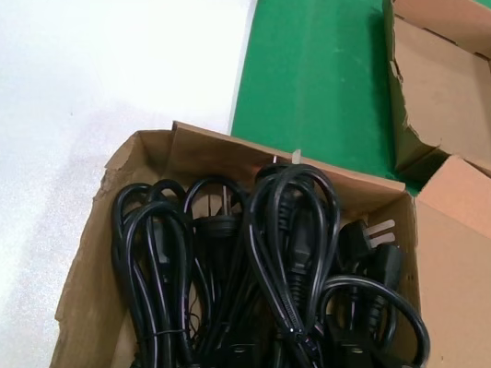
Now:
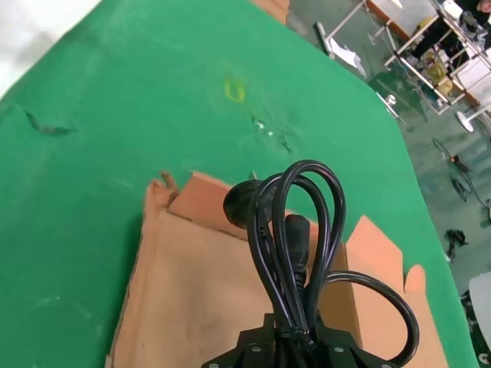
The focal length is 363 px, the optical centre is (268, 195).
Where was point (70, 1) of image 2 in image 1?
out of view
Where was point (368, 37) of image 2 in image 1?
out of view
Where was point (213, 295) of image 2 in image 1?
[426, 65]
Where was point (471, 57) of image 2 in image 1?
out of view
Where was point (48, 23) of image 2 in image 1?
out of view
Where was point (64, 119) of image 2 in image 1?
out of view
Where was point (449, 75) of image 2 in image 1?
out of view
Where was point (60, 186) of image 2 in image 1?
out of view
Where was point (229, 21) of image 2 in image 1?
out of view
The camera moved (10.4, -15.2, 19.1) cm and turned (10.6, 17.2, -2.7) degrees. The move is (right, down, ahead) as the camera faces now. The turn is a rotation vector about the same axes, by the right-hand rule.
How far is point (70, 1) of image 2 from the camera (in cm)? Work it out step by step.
Match in image 1: out of view, so can't triangulate
Depth ≈ 39.8 cm
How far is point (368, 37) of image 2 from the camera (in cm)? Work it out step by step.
Match in image 1: out of view, so can't triangulate
Depth ≈ 423.6 cm
